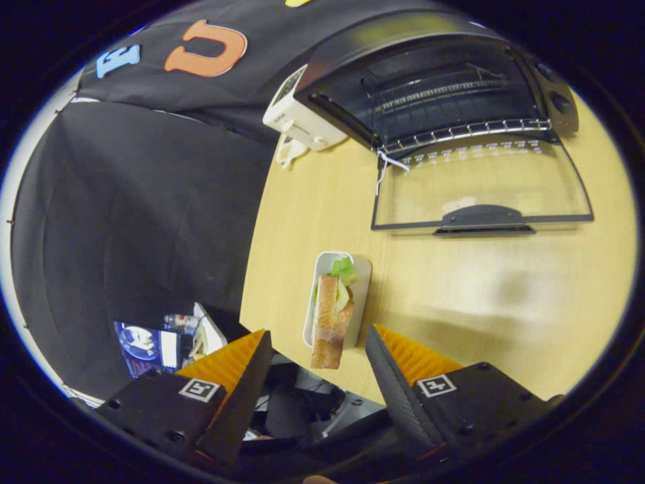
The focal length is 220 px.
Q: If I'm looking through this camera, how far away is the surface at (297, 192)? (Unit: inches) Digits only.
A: 19.3
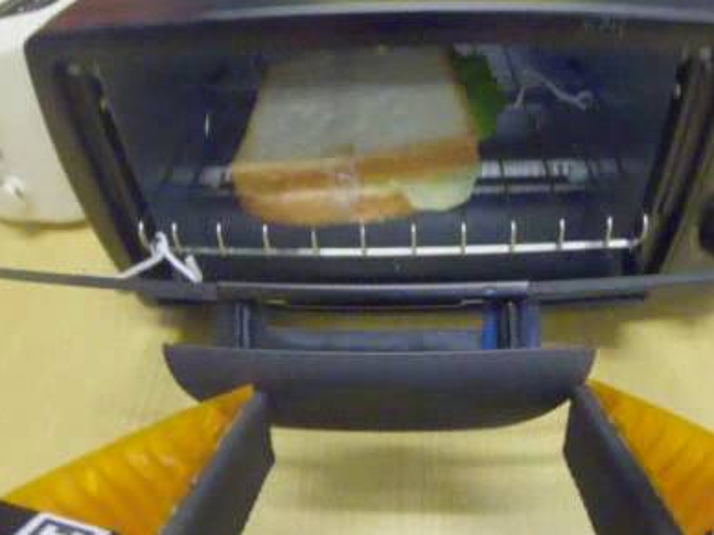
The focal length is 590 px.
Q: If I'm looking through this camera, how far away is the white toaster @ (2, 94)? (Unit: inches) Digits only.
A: 11.9
